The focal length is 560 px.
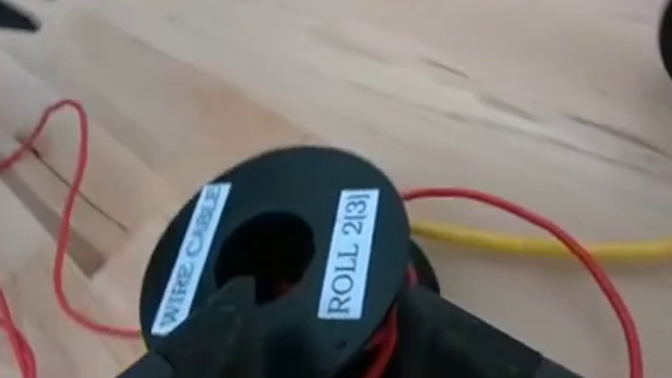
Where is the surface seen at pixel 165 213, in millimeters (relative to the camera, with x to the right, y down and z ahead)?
(-60, 9, 190)

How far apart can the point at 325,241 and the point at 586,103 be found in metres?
0.10

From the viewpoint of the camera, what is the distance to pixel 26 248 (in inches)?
7.84

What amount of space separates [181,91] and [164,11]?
58 mm

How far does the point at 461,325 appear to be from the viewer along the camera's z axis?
0.282ft

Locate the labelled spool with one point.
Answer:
[279,279]

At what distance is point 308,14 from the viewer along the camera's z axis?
8.94 inches

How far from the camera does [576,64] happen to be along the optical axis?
0.18 metres

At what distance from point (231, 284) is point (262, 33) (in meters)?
0.15

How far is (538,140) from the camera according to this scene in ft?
0.55

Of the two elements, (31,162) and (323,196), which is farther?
(31,162)

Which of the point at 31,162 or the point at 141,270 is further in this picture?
the point at 31,162

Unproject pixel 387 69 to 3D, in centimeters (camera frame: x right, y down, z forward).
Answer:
(1.7, -4.2, 20.0)

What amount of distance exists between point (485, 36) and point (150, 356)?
0.538ft

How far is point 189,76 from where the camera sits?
0.741ft

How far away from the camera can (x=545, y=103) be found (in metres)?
0.17

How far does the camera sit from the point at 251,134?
20.0 centimetres
